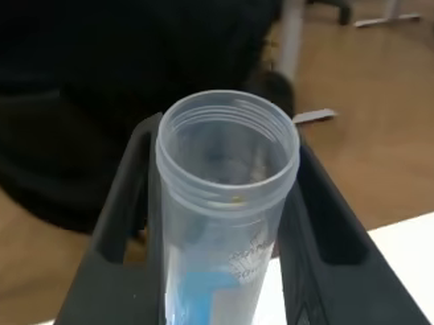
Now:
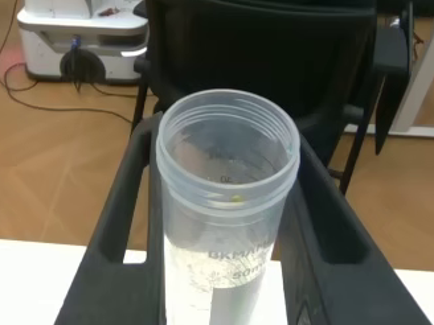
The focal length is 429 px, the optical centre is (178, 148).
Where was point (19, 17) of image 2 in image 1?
out of view
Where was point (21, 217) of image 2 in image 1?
out of view
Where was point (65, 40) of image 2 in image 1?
out of view
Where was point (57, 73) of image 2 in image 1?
out of view
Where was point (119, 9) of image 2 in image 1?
out of view
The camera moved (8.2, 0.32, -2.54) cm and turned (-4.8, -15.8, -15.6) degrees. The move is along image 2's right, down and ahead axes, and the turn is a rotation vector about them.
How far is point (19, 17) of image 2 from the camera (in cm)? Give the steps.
Same point in image 1: out of view, so can't triangulate
Estimated depth ~ 181.0 cm
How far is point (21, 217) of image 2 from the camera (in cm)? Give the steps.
Same point in image 1: out of view, so can't triangulate
Estimated depth ~ 134.9 cm
